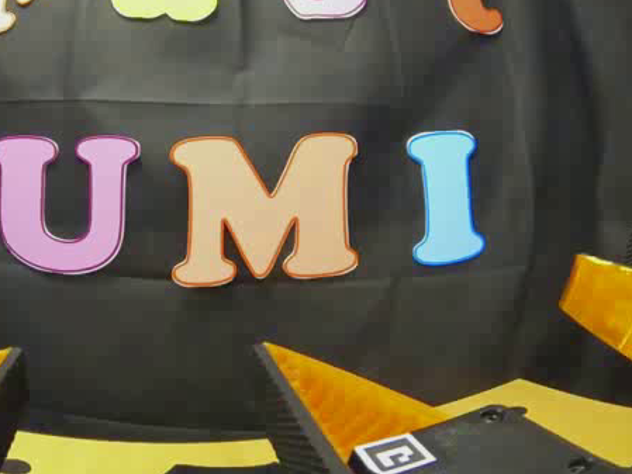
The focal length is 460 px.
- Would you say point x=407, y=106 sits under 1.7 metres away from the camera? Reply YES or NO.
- YES
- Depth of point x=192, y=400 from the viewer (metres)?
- 0.761 metres
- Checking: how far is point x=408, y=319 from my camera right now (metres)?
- 0.844 metres
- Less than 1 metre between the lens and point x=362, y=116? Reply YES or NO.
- YES
